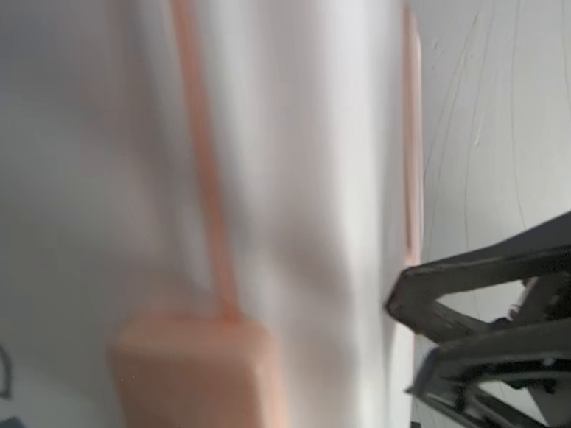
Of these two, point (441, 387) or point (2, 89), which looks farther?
point (441, 387)

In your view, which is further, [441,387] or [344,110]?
[441,387]

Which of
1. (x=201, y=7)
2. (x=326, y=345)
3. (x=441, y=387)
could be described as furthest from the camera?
(x=441, y=387)

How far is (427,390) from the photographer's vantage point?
14.0 cm

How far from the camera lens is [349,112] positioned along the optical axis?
3.22 inches

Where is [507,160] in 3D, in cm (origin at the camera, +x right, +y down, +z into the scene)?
(27.4, -6.2, 56.7)

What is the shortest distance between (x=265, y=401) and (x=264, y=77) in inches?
2.07

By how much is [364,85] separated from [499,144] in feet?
1.78

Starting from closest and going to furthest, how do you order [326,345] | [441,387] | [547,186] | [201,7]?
[201,7], [326,345], [441,387], [547,186]

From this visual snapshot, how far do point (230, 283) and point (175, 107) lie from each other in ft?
0.10

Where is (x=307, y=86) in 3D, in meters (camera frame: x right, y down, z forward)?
(0.004, -0.019, 0.078)

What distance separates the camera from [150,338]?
93 mm

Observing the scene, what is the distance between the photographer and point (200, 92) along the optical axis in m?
0.08

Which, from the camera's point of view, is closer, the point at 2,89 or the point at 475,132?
the point at 2,89

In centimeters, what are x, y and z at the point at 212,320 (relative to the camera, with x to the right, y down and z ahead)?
(-1.2, 1.8, 9.5)

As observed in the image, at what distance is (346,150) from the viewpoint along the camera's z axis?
84 millimetres

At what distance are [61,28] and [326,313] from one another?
0.06 meters

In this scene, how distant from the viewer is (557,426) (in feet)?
0.49

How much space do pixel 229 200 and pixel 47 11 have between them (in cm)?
3.8

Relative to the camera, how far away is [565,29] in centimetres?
51.3

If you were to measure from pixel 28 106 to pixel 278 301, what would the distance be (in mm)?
51

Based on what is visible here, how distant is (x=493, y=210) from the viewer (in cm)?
58.6

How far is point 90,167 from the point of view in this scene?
0.09m
